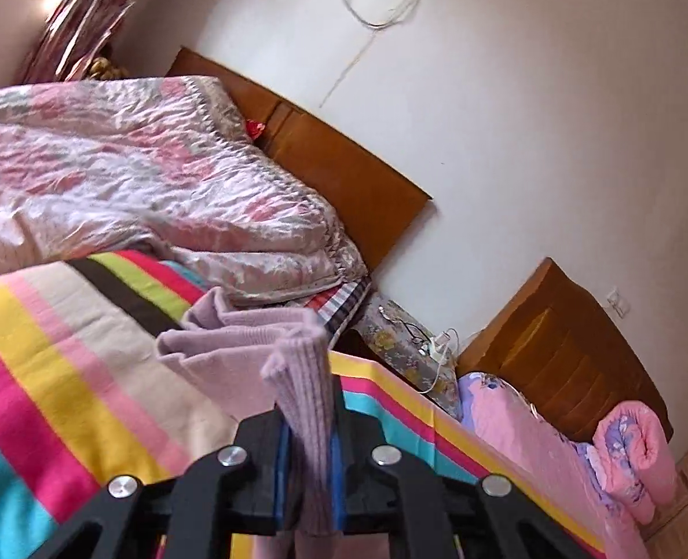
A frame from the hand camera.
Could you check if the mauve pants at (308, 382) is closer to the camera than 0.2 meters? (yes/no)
yes

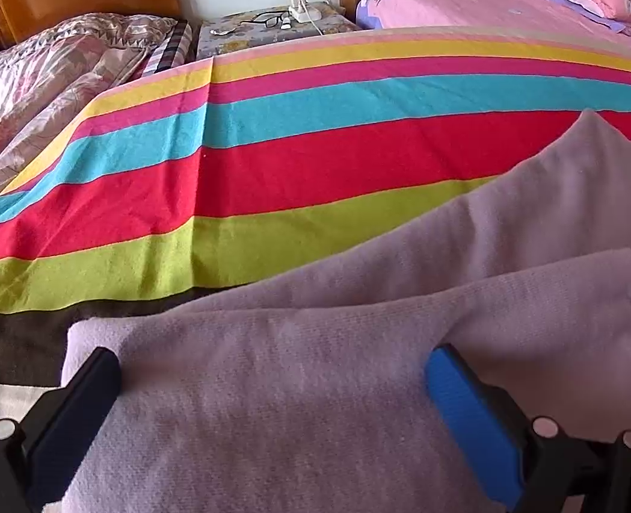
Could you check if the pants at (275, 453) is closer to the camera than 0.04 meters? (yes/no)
no

